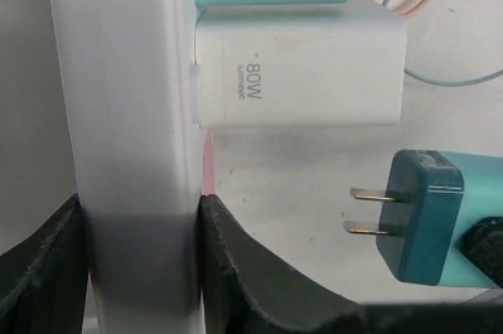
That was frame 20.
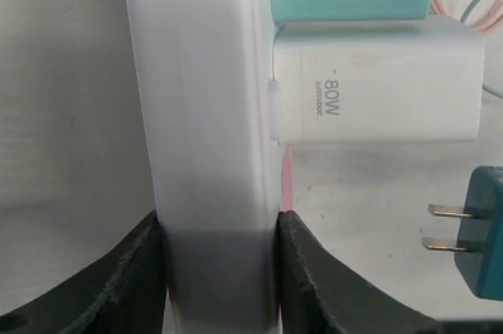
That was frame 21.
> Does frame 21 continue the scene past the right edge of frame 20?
no
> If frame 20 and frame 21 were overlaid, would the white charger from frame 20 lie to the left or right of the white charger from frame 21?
left
